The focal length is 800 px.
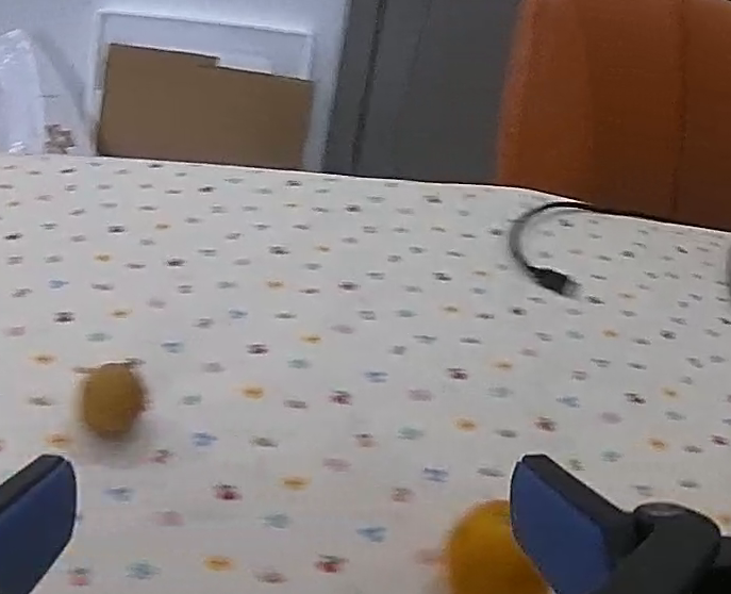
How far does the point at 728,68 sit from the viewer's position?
0.68m

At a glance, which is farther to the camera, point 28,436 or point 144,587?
point 28,436

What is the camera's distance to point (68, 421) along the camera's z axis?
0.29 metres

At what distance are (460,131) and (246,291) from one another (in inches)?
56.80

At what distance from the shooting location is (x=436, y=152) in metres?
1.77

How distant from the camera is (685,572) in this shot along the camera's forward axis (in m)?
0.08

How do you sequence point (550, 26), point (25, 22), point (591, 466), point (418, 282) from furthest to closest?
point (25, 22) > point (550, 26) > point (418, 282) > point (591, 466)

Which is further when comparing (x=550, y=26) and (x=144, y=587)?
(x=550, y=26)

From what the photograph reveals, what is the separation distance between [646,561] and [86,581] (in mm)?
195

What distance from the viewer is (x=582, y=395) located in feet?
1.17

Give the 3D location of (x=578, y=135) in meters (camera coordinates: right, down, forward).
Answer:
(0.164, -0.122, 0.583)

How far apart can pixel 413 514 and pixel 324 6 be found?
4.884 feet

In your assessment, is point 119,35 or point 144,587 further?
point 119,35

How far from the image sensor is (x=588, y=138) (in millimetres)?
593

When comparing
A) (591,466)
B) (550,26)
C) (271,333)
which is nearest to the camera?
(591,466)

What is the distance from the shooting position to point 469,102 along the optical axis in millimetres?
1720

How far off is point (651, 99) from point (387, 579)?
0.54 meters

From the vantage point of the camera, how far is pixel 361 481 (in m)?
0.29

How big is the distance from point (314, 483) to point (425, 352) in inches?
3.99

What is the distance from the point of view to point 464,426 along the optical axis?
12.87 inches

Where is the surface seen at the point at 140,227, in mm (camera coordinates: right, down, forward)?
(-122, -38, 420)

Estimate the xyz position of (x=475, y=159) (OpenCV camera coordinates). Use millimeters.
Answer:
(253, -314, 1786)

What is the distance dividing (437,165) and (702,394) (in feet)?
4.77
